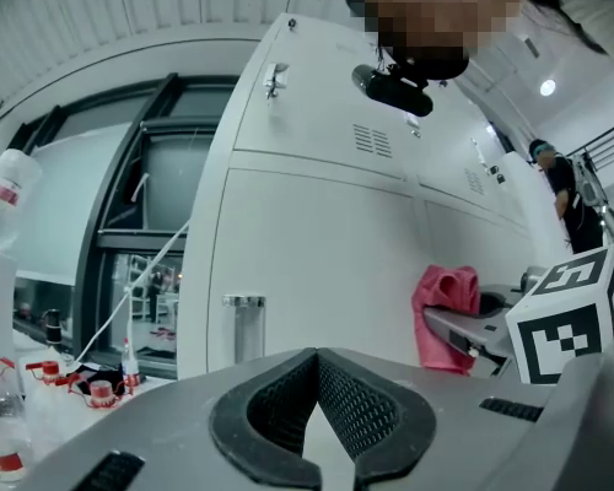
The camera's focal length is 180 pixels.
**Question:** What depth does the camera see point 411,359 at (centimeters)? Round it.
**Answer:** approx. 19 centimeters

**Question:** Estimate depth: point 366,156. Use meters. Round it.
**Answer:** approx. 0.26 meters

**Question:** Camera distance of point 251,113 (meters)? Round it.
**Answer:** approx. 0.24 meters

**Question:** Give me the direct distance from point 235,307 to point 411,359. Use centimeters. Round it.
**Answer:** approx. 22 centimeters

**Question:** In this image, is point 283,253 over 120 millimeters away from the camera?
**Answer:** yes

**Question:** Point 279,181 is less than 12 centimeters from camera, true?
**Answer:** no

